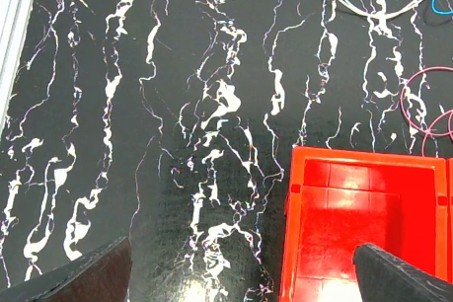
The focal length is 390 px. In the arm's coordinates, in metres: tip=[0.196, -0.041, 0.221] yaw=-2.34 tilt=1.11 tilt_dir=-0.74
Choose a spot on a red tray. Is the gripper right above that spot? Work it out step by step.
Red tray: pixel (350, 197)
Where the gripper would land: (257, 277)
Offset right in the picture ≈ 0.089 m
Offset up in the picture ≈ 0.076 m
Picture right, in the arm's axes = (cos(yaw), sin(yaw)) = (cos(-2.34), sin(-2.34)) = (-0.696, -0.718)
Picture up, in the arm's axes = (-sin(yaw), cos(yaw)) = (0.718, -0.696)
Move = offset right * picture right + offset up * picture up = 0.089 * (-0.696, -0.718) + 0.076 * (0.718, -0.696) = (-0.007, -0.117) m
Target = tip + move = (0.196, -0.041) + (-0.007, -0.117) = (0.189, -0.158) m
Distance to move = sqrt((-0.007)^2 + (-0.117)^2) = 0.117 m
Lined up (within 0.02 m)? 0.117 >= 0.02, so no
